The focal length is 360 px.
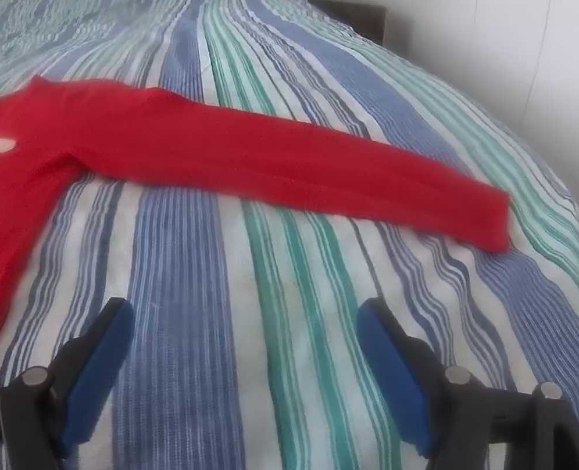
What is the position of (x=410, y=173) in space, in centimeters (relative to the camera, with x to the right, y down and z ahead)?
(9.2, -4.4, 25.7)

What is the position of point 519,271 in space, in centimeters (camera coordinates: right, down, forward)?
(14.9, 2.6, 19.6)

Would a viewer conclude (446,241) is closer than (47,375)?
No

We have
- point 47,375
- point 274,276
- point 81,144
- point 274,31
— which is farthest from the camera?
point 274,31

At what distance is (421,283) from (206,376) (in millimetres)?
121

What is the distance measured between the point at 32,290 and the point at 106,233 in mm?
59

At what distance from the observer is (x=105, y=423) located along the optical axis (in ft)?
0.385

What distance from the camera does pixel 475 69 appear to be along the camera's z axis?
3.532 ft

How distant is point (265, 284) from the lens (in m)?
0.182

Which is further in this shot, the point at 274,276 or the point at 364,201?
the point at 364,201

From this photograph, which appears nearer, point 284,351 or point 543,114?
point 284,351

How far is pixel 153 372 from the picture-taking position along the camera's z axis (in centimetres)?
13.9

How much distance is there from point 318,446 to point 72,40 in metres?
0.986

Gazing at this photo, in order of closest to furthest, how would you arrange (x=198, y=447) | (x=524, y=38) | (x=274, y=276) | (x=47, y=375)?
(x=47, y=375) → (x=198, y=447) → (x=274, y=276) → (x=524, y=38)

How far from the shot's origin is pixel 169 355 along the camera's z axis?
0.146m

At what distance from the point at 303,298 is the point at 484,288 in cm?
10.7

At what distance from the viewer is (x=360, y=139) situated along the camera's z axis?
283mm

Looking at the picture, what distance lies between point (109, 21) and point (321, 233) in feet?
3.561

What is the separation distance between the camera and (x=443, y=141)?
0.291 m

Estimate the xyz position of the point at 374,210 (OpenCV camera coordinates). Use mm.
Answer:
(55, -15, 227)

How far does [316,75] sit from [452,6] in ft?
3.907

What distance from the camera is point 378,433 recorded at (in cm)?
12.7

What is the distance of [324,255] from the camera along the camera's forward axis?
200 millimetres
